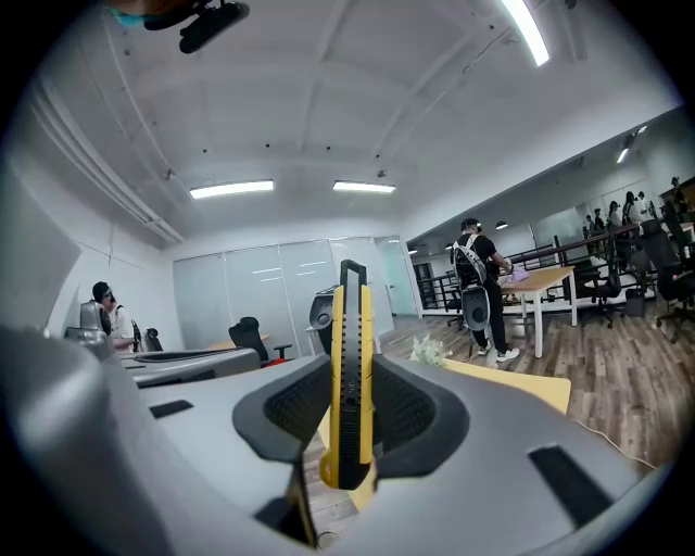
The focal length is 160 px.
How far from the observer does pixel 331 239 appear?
3408 millimetres

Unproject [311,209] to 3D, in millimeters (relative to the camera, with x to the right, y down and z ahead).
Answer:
(-874, -1485, 3344)

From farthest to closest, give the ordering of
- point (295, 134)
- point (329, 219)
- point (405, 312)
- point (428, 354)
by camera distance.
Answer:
point (405, 312)
point (329, 219)
point (295, 134)
point (428, 354)

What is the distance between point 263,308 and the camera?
2667mm

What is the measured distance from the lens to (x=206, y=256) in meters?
2.395

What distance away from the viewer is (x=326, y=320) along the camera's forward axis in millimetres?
1720

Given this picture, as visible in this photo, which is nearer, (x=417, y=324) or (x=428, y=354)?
(x=428, y=354)

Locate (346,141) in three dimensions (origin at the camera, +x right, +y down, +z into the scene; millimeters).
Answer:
(-84, -2345, 2366)

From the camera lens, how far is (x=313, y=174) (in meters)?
2.828

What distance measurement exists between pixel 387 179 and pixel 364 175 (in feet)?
1.846

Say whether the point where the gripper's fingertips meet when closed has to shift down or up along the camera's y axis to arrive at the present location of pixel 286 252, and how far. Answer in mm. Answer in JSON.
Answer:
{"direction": "up", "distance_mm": 541}

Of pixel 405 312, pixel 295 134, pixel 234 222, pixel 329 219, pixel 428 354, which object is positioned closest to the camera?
pixel 428 354

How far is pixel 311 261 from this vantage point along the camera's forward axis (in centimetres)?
316.4

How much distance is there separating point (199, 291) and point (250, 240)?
1.299 m

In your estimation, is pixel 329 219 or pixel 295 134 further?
pixel 329 219

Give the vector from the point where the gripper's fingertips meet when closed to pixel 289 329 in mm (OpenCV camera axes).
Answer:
(-1107, 869, 2670)

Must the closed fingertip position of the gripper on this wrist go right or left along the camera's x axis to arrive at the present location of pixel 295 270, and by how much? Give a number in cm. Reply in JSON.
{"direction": "left", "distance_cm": 104.6}

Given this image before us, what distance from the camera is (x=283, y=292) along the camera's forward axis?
2.860m

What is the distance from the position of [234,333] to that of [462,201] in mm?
4031

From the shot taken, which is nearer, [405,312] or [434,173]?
[434,173]

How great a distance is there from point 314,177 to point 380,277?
2.545 meters

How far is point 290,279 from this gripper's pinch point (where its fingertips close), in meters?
3.054

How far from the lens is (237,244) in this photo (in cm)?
266.4

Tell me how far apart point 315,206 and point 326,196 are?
1.254 feet

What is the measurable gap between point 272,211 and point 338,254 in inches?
64.17

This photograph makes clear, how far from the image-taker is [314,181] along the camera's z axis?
9.873ft

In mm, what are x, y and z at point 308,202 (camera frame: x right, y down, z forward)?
(-928, -1638, 3336)
